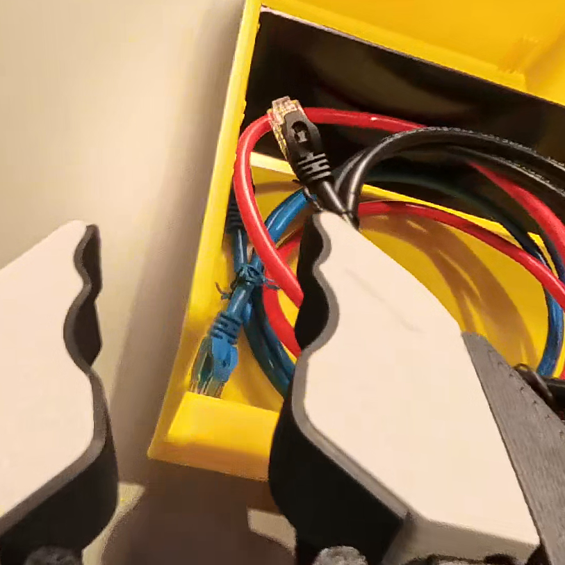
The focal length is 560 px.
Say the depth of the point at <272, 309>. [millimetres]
approximately 202 millimetres
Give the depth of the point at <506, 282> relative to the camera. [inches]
approximately 11.4 inches
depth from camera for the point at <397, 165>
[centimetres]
approximately 26.4 centimetres
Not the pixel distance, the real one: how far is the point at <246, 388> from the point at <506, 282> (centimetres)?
approximately 14.6 centimetres
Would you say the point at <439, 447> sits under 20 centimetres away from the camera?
yes
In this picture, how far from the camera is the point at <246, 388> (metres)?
approximately 0.219 metres
